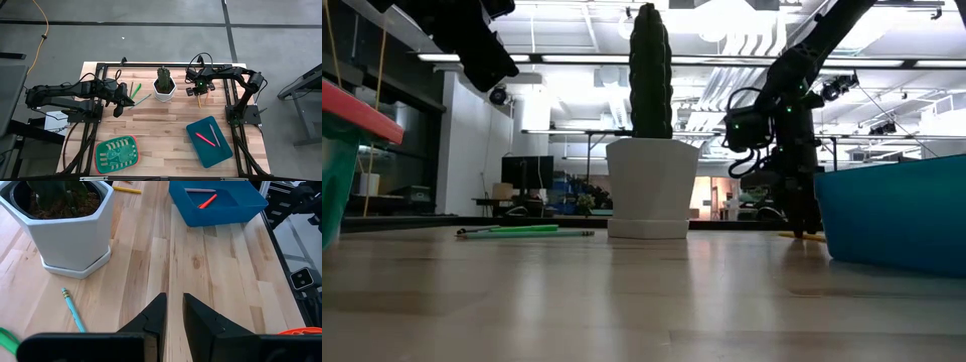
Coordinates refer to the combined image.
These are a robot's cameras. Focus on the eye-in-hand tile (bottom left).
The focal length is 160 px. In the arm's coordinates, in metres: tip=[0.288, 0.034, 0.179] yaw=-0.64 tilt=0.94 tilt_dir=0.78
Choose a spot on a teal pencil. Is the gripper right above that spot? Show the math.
Teal pencil: pixel (74, 315)
Going straight down, the gripper lands at: (145, 347)
Error right in the image ≈ -0.121 m
Error up in the image ≈ 0.043 m
Image right, in the arm's axes = (cos(yaw), sin(yaw)) = (cos(-0.64), sin(-0.64)) = (0.802, -0.597)
Image up, in the arm's axes = (-sin(yaw), cos(yaw)) = (0.597, 0.802)
Move = error right × image right + error up × image up = -0.121 × (0.802, -0.597) + 0.043 × (0.597, 0.802) = (-0.071, 0.107) m
Goal = tip + move = (0.288, 0.034) + (-0.071, 0.107) = (0.217, 0.141) m
Length of the move = √((-0.071)² + 0.107²) = 0.128 m
Lined up (within 0.02 m)? 0.128 ≥ 0.02, so no
